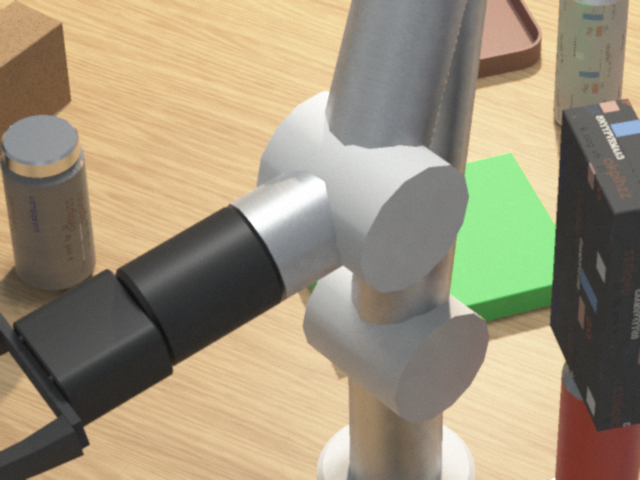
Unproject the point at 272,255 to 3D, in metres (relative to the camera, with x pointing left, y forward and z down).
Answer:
(0.025, 1.308, 0.008)

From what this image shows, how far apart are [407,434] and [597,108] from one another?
27.1 cm

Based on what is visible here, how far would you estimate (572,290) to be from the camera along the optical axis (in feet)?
4.790

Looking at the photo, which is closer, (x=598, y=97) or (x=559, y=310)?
(x=559, y=310)

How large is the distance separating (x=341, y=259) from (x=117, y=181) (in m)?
0.596

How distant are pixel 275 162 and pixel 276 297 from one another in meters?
0.077

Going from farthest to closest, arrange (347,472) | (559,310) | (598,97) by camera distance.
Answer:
1. (598,97)
2. (347,472)
3. (559,310)

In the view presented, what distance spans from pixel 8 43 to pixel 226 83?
0.189 m

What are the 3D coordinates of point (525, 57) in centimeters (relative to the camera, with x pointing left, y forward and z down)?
(-16.6, 198.3, -14.8)

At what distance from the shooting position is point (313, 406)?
1717mm

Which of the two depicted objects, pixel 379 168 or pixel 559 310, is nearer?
pixel 379 168

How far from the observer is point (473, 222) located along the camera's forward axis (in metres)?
1.823

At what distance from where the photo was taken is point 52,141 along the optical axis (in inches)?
68.46

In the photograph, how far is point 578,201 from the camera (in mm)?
1412

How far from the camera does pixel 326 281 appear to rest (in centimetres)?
153.0

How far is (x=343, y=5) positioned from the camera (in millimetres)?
2059

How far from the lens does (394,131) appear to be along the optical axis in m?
1.319
